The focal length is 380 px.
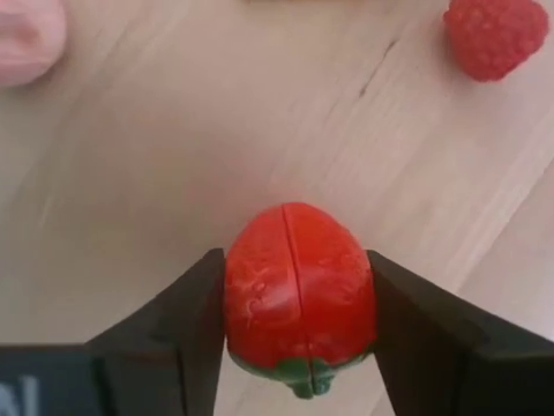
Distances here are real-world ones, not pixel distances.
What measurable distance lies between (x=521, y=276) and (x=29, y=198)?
0.17 m

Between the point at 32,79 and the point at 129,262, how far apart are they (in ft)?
0.18

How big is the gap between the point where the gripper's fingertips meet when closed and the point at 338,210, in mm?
27

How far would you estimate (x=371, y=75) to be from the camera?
4.62 inches

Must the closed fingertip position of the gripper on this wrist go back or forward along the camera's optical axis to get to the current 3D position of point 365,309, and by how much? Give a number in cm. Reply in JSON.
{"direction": "back", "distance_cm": 2.5}

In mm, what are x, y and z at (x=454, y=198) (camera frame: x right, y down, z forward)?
(61, -3, 133)

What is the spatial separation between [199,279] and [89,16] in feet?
0.25

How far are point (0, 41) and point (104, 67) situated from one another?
27 millimetres

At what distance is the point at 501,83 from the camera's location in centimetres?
13.0

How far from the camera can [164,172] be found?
10.6 cm

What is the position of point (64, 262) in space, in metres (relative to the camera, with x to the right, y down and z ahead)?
(-0.062, 0.016, 0.103)

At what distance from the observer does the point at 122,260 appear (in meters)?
0.11

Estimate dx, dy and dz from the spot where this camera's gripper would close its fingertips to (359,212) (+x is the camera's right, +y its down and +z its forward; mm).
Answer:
(25, -16, 15)

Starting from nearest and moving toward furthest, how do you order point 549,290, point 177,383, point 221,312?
point 177,383, point 221,312, point 549,290

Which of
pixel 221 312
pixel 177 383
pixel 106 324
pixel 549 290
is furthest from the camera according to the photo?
pixel 549 290

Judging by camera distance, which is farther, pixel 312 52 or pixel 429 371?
pixel 312 52

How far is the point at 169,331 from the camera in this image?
0.06 metres

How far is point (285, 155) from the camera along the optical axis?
11.5 centimetres

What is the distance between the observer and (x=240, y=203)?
0.11 metres

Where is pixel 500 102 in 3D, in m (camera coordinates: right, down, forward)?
(0.076, -0.036, 0.131)

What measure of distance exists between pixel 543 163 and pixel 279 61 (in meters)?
0.10

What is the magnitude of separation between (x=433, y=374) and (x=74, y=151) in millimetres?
100

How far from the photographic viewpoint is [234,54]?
106mm

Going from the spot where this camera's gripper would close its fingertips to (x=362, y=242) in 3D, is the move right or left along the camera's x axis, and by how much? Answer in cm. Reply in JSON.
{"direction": "right", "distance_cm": 2.6}

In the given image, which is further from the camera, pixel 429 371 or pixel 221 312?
pixel 221 312

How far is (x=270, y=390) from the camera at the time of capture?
0.13 metres

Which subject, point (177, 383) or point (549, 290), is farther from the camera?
point (549, 290)
